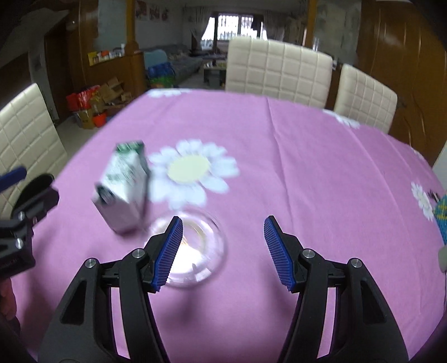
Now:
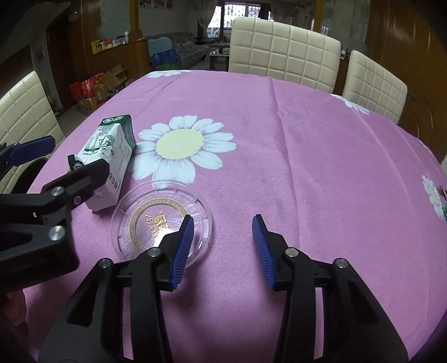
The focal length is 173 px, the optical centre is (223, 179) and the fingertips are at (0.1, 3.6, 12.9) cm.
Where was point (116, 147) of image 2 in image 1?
[136, 174]
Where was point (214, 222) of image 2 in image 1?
[226, 237]
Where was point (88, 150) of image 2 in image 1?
[112, 179]
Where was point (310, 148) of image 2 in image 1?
[304, 169]
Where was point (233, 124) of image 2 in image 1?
[235, 148]
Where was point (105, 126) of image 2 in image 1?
[122, 153]
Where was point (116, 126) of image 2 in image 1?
[135, 154]
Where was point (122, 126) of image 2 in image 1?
[138, 153]
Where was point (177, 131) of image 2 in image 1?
[186, 157]
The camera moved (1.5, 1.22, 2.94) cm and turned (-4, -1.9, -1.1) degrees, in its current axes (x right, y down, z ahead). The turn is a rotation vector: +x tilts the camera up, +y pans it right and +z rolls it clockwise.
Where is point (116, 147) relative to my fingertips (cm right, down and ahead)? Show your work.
In image 1: (136, 174)
Lens distortion: too large to triangulate
Depth by eye: about 14.0 cm
Right of the camera: about -10.1 cm
Down from the camera: about -3.1 cm
From the fingertips = (right, down, depth) - fingertips = (-10.1, -3.1, 14.0) - (0.1, 3.6, 12.9) = (-10.2, -6.7, 1.1) cm
Would closing now pinch that exact spot? no
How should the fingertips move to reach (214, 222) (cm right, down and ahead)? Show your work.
In image 1: (226, 237)
Lens distortion: small
Corrected for the turn = (226, 237) rotated by (4, 1.9, 1.1) degrees = (231, 224)
Disparity in x = 231 - 214 = 17 px
Pixels from centre = 231 - 223 = 8 px
Depth = (focal length * move right - pixels from centre * move ahead) / disparity = (173 * 1.5 - 8 * 2.94) / 17 = (259.5 - 23.52) / 17 = 235.98 / 17 = 13.9 cm
Right of the camera = (x - centre x) * depth / focal length = (214 - 223) * 13.9 / 173 = -0.7 cm
Down from the camera = (y - centre y) * depth / focal length = (222 - 179) * 13.9 / 173 = 3.5 cm
From the fingertips = (right, down, depth) - fingertips = (-0.7, 3.5, 13.9) - (0.1, 3.6, 12.9) = (-0.8, -0.1, 1.0) cm
Would closing now pinch that exact spot? maybe
